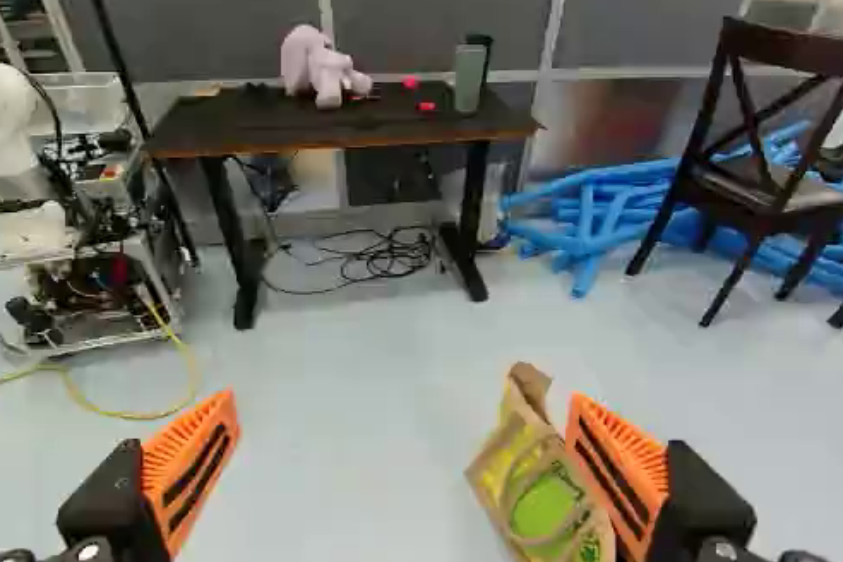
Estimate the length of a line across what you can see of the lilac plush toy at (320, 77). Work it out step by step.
True size ≈ 26.3 cm
Endpoints: (285, 39), (341, 99)
Size in the image = √((341 - 285)² + (99 - 39)²) = 82 px
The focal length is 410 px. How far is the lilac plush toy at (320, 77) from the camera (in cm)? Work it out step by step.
Distance = focal length · true size / size in the image = 410 · 26.3 / 82 = 131.5 cm
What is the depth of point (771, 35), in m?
1.012
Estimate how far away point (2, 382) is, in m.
1.258
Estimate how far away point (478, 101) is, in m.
1.255
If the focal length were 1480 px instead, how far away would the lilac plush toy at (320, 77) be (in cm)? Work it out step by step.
Distance = focal length · true size / size in the image = 1480 · 26.3 / 82 = 474.7 cm
